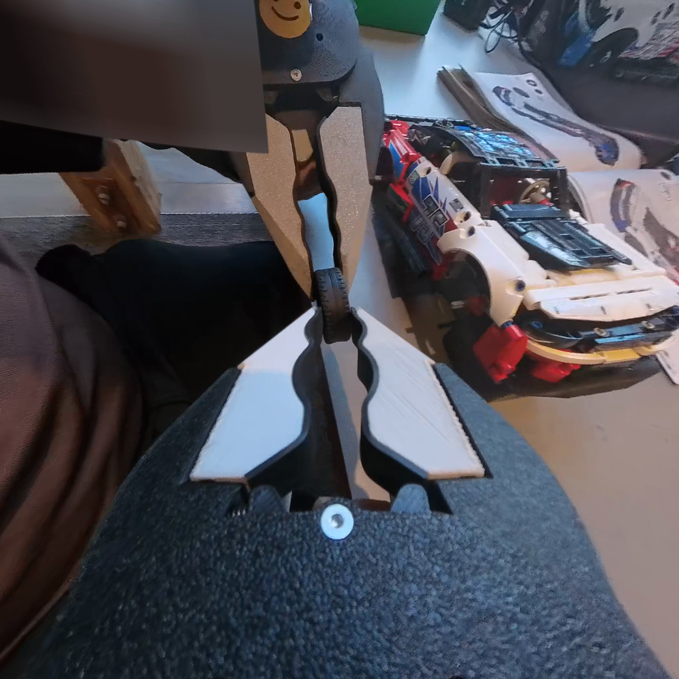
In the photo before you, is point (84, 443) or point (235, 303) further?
point (235, 303)

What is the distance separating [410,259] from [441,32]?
59.3 cm

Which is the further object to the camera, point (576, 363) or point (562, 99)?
point (562, 99)

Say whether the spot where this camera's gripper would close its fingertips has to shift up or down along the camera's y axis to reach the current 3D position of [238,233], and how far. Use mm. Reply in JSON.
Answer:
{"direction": "up", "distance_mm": 388}

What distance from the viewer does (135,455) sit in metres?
0.233

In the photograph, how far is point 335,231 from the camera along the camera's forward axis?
6.44 inches

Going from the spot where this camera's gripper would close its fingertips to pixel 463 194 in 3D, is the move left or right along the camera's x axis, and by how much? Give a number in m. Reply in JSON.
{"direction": "right", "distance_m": 0.090}

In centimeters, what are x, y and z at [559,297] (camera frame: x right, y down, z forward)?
(11.2, -2.1, 14.5)

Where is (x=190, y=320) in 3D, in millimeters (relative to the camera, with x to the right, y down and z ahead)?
(-171, -21, 326)

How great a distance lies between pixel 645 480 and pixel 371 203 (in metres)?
0.324

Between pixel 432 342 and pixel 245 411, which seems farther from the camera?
pixel 432 342

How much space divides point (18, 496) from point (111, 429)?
5.8 centimetres

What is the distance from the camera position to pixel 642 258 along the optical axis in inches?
6.92

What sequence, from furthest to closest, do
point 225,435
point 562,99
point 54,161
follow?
point 562,99 > point 54,161 > point 225,435

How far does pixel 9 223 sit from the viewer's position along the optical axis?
3.054 feet

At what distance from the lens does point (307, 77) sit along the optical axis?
0.146 m

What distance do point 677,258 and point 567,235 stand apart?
0.298 meters

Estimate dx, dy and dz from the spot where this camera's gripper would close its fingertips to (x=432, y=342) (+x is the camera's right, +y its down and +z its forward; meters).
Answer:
(0.076, 0.016, 0.081)

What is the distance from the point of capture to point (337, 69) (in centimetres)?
14.8

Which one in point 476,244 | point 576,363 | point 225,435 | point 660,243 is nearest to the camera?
point 225,435

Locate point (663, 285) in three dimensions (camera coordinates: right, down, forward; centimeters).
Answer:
(18.4, -3.0, 16.2)

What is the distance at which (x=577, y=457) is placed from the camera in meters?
0.213

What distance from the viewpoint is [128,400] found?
0.239 metres

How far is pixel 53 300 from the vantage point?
0.222 m

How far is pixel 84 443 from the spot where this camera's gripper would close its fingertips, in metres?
0.203

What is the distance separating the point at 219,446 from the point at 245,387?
0.82 inches

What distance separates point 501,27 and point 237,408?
88.5 cm
